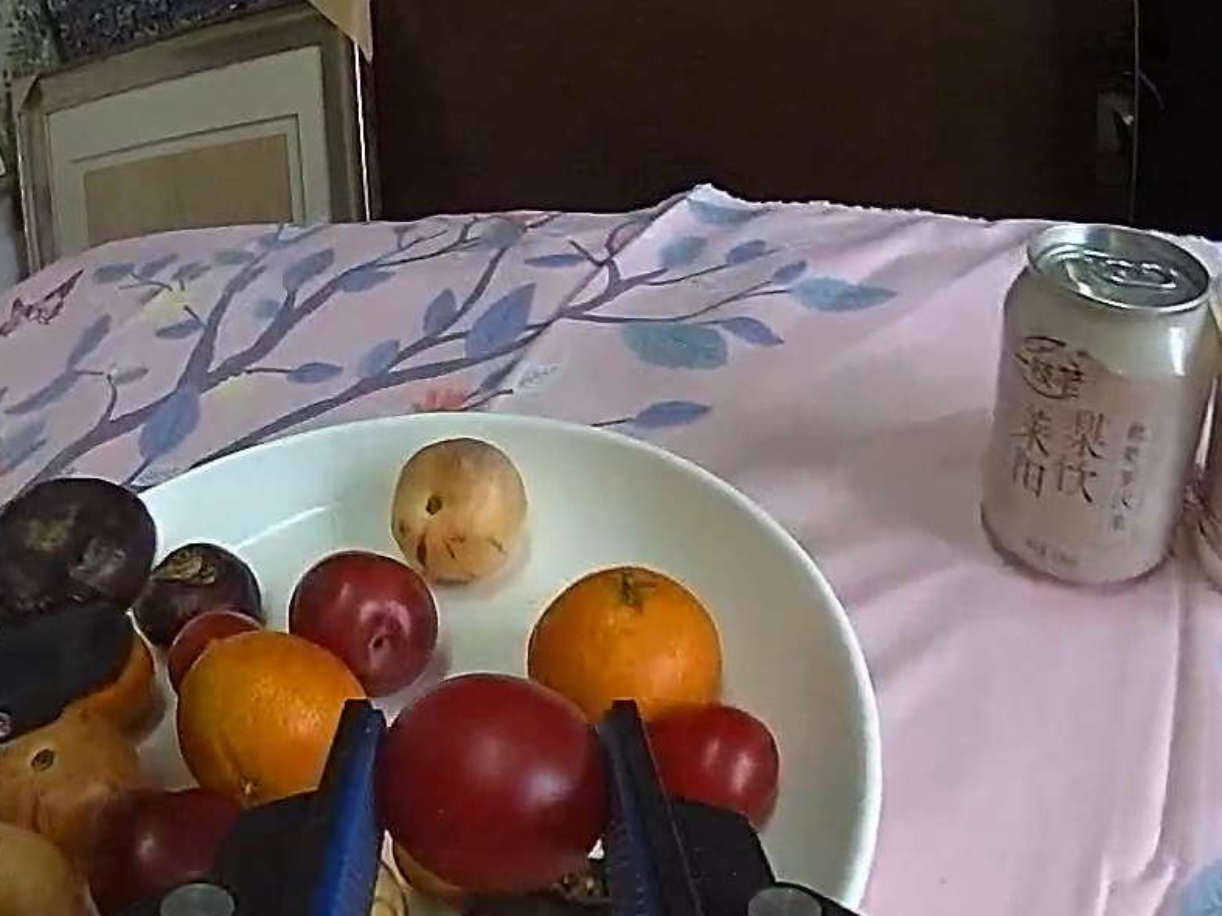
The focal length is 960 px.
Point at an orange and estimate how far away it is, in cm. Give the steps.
Position in the image: (621, 632)
Edge pixels: (529, 648), (718, 637)
Apparent size = sqrt((718 - 529)^2 + (648 - 637)^2) = 189 px
Actual size ≈ 4.3 cm
Depth = focal length * actual size / apparent size = 960 * 4.3 / 189 = 21.8 cm
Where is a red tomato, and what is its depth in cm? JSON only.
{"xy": [491, 778], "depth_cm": 10.7}
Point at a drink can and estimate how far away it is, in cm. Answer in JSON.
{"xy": [1104, 379], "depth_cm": 20.2}
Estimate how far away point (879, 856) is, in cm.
19.1
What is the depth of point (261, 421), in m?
0.399
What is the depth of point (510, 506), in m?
0.271
